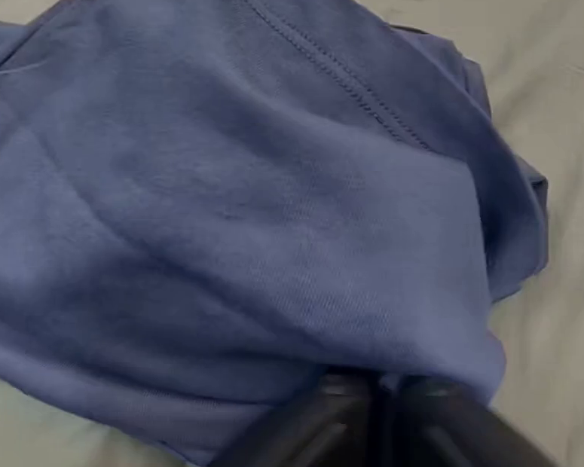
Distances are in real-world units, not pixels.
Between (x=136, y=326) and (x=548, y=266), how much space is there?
0.424ft

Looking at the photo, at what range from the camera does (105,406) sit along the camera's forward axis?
11.5 centimetres

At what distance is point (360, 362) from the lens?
0.093 metres

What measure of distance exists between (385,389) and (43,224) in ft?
0.308

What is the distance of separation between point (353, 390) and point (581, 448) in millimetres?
97

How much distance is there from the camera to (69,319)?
10.8cm

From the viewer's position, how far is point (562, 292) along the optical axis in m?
0.126

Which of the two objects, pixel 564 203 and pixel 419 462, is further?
pixel 564 203

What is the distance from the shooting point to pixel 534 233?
4.34 inches

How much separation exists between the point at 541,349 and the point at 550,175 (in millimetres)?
63

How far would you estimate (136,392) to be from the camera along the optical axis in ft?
0.372

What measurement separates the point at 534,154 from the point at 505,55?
1.77 inches

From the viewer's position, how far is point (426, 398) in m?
0.085

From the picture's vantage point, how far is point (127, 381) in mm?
113

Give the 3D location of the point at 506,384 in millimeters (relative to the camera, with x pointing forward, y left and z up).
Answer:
(122, -67, -52)

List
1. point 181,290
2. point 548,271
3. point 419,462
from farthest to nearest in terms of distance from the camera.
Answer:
point 548,271, point 181,290, point 419,462

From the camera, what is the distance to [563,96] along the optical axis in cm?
14.0

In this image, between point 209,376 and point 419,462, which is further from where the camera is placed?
point 209,376

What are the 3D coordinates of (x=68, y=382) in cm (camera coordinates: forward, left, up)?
(11.6, 6.8, -4.5)

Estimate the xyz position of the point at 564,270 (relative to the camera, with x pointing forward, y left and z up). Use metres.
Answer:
(0.127, -0.093, -0.015)

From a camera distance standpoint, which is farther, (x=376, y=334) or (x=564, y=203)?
(x=564, y=203)

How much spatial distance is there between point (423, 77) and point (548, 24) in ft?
0.345

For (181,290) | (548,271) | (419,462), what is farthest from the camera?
(548,271)
